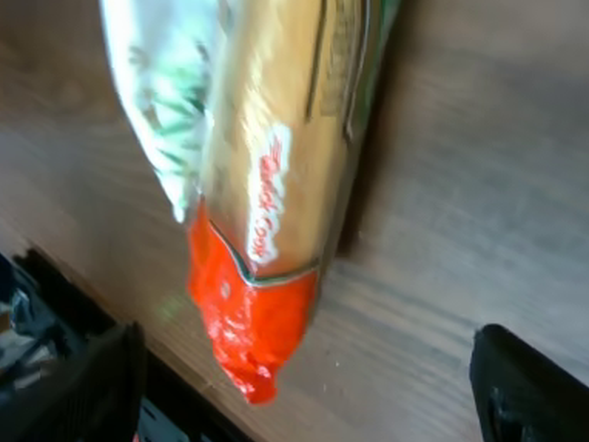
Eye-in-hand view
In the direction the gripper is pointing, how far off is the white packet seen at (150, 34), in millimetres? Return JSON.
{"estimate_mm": 109}
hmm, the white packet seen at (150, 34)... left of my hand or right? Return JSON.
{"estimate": "left"}
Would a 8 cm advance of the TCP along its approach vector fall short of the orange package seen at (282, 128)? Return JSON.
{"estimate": false}
